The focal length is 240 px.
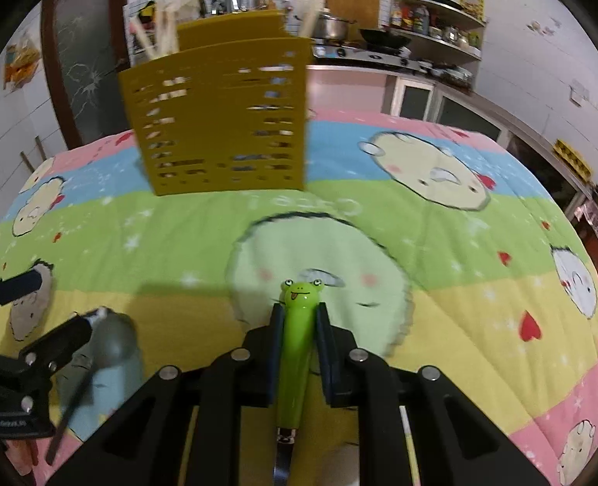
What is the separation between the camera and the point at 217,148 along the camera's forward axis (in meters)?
0.175

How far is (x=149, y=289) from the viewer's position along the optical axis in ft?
0.441

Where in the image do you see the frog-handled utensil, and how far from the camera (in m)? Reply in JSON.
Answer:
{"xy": [297, 342], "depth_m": 0.105}

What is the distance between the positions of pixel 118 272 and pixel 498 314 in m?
0.278

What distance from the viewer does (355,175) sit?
0.703ft

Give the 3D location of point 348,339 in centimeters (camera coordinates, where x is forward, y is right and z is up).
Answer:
(8.9, 2.0, -3.9)

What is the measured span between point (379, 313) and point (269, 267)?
2.84 inches

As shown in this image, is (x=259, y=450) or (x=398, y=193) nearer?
(x=259, y=450)

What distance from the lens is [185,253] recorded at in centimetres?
15.4

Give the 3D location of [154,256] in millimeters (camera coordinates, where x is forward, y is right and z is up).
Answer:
(152, -106, -9)

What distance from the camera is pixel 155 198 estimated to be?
197mm

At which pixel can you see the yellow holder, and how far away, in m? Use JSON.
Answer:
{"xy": [220, 125], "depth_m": 0.161}

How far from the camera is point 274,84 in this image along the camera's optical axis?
140 millimetres

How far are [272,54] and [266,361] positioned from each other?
0.174 meters

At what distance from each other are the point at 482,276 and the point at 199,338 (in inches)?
7.68

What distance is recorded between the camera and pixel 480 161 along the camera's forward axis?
0.829 feet

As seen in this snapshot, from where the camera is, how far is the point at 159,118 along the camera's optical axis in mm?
148

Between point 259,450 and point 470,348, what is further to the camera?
point 470,348

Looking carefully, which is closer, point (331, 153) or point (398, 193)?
point (398, 193)
